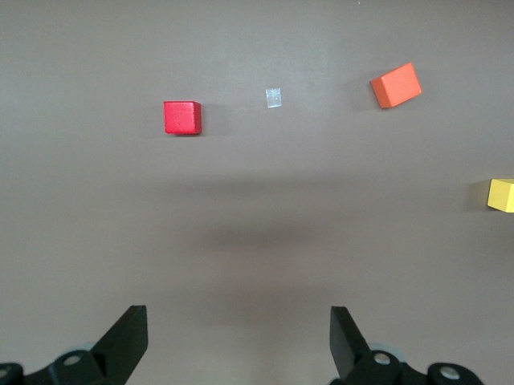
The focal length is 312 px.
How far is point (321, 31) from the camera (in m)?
0.497
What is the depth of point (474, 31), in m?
0.493
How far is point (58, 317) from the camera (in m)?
0.622
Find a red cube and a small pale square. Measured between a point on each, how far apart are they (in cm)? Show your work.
Red cube: at (182, 117), depth ~ 48.3 cm
Small pale square: at (274, 97), depth ~ 52.1 cm
Gap in the image plane ~ 15.0 cm
Depth gap = 52.1 - 48.3 = 3.8 cm
Straight-line distance = sqrt(gap in the image plane**2 + depth gap**2) = sqrt(15.0**2 + 3.8**2) = 15.5 cm
